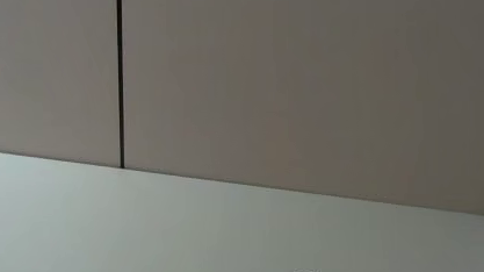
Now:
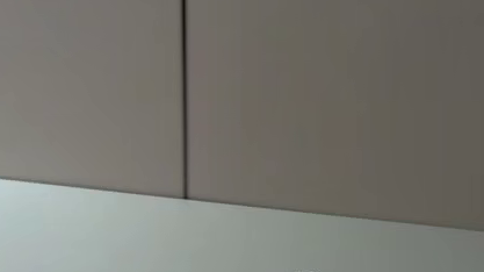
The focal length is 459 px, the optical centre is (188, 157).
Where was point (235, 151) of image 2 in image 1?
[171, 120]
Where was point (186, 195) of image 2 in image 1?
[123, 164]
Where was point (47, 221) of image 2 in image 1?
out of view
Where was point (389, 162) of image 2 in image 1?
[319, 133]
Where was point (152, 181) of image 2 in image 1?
[89, 150]
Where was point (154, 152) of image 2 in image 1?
[91, 119]
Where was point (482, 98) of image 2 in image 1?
[404, 71]
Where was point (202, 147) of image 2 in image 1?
[138, 114]
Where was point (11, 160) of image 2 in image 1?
out of view
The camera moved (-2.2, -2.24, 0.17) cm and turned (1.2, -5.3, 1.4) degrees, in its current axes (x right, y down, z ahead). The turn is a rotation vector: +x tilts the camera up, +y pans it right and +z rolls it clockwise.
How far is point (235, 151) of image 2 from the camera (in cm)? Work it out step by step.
Match in image 1: (171, 120)
Lens distortion: small
Corrected for the turn = (171, 120) rotated by (-1.2, 5.3, -1.4) degrees = (213, 130)
Disparity in x = 213 − 235 = -22 px
Pixels from centre = 213 − 188 = 25 px
Depth = (focal length × move right − pixels from centre × move ahead) / disparity = (459 × (-2.2) − 25 × 0.17) / (-22) = (-1009.8 − 4.25) / (-22) = -1014.05 / (-22) = 46.1 cm
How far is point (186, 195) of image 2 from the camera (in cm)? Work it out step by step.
Match in image 1: (123, 164)
Lens distortion: small
Corrected for the turn = (123, 164) rotated by (-1.2, 5.3, -1.4) degrees = (166, 175)
Disparity in x = 166 − 186 = -20 px
Pixels from centre = 166 − 188 = -22 px
Depth = (focal length × move right − pixels from centre × move ahead) / disparity = (459 × (-2.2) − (-22) × 0.17) / (-20) = (-1009.8 − (-3.74)) / (-20) = -1006.06 / (-20) = 50.3 cm
